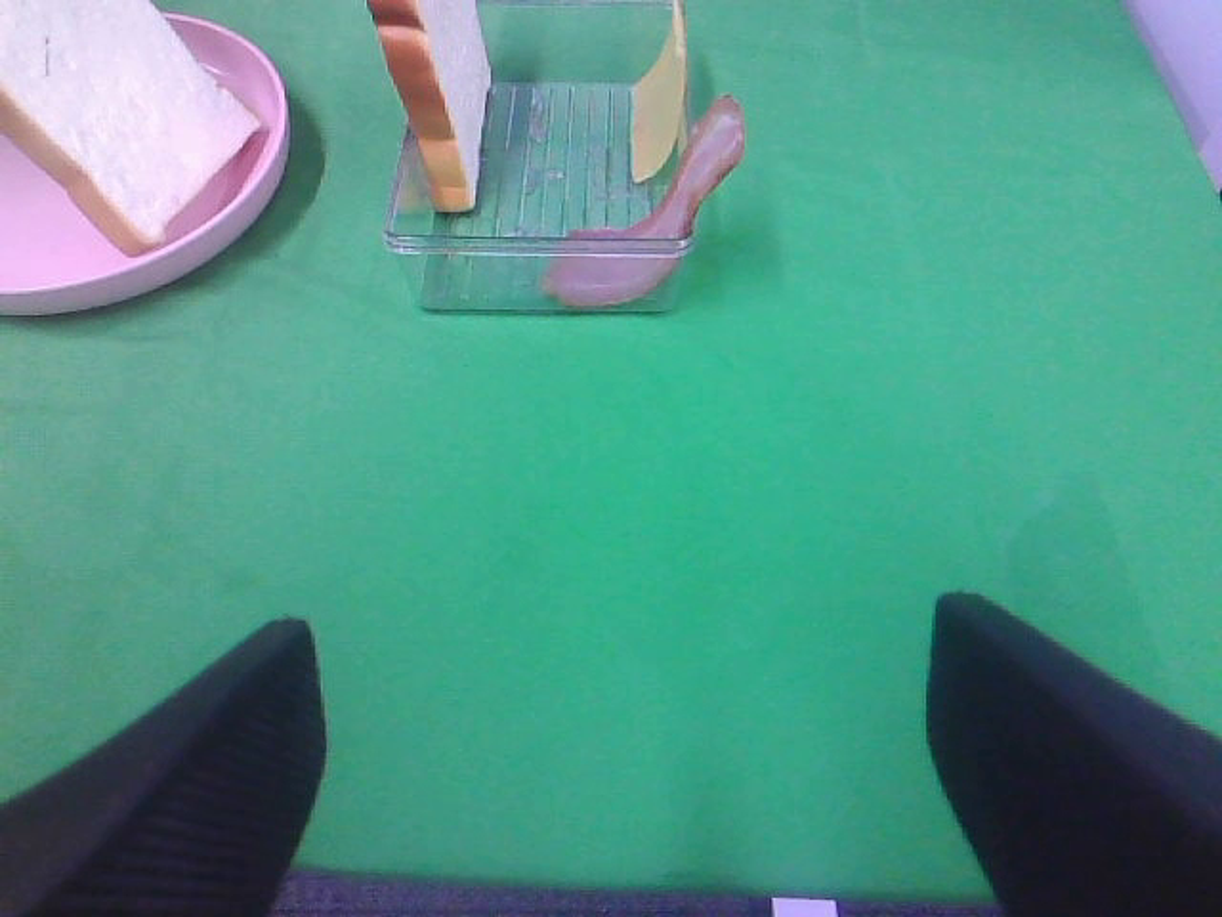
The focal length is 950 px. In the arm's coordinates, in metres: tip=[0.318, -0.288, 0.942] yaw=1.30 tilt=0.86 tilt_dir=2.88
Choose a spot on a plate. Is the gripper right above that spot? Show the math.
Plate: pixel (260, 163)
Spot straight below the gripper: (601, 839)
Gap right in the picture ≈ -0.169 m
Gap up in the picture ≈ 0.315 m
Picture right, in the arm's axes = (cos(yaw), sin(yaw)) = (cos(1.30), sin(1.30)) = (0.267, 0.964)
Picture up, in the arm's axes = (-sin(yaw), cos(yaw)) = (-0.964, 0.267)
Move = gap right · picture right + gap up · picture up = -0.169 · (0.267, 0.964) + 0.315 · (-0.964, 0.267) = (-0.349, -0.079) m
Target = tip + move = (0.318, -0.288) + (-0.349, -0.079) = (-0.031, -0.367) m
Distance to move = √((-0.349)² + (-0.079)²) = 0.358 m
Lined up (within 0.02 m)? 0.358 ≥ 0.02, so no
